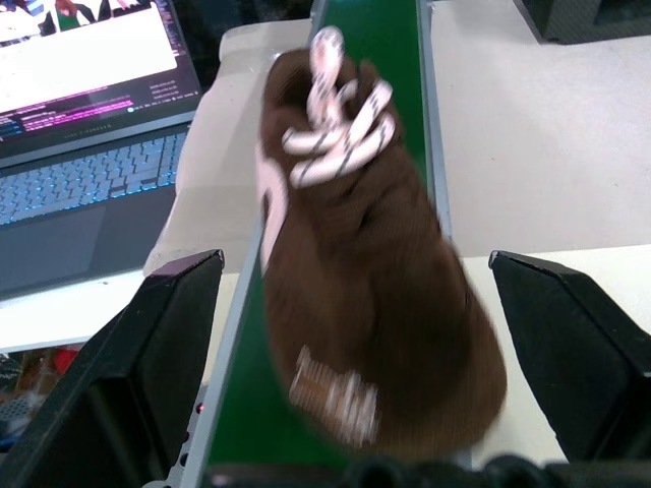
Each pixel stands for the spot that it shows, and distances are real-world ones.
What is the Euclidean distance between point (631, 116) and point (109, 291)? A rough figure will do. -> 0.45 metres
Estimate the extra distance from the camera to point (84, 176) compared with the brown shoe at (377, 306). A rough figure will do. -> 0.33 metres
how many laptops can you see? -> just one
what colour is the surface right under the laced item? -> green
Point (582, 371) is how far from the brown shoe at (377, 306)? A rough figure will do. -> 0.07 metres
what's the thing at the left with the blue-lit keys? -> It's an open laptop with a backlit keyboard.
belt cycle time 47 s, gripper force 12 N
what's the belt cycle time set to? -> The belt cycle time is 47 s.
